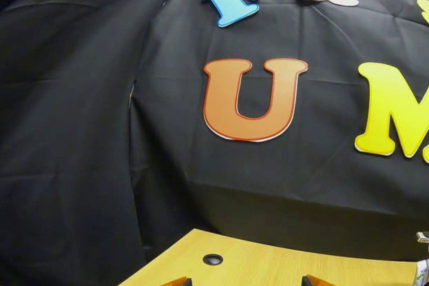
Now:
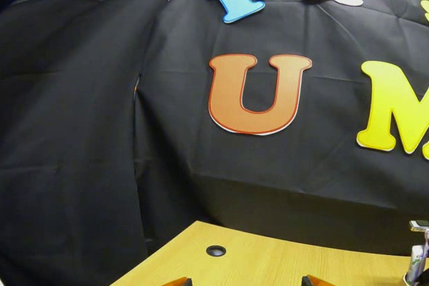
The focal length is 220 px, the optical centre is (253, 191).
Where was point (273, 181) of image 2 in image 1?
[270, 188]
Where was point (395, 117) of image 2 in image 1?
[394, 120]
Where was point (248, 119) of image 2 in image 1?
[243, 125]
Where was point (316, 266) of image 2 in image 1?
[315, 272]
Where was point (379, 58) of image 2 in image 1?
[376, 59]
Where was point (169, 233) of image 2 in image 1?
[166, 241]
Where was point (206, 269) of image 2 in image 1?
[203, 277]
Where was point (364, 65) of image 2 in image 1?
[361, 67]
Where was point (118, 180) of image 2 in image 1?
[115, 188]
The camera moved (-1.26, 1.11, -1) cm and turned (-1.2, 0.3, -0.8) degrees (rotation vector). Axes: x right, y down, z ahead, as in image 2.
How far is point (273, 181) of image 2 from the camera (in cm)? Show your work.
Match in image 1: (270, 188)
Lens distortion: small
With the camera's turn undone = (270, 188) rotated by (1.2, -0.3, 0.8) degrees = (269, 184)
Shift in x = 269 - 273 = -4 px, too small to triangulate
Depth: about 64.4 cm
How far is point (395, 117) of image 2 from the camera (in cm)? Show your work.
Match in image 1: (394, 120)
Lens distortion: too large to triangulate
Depth: about 49.7 cm
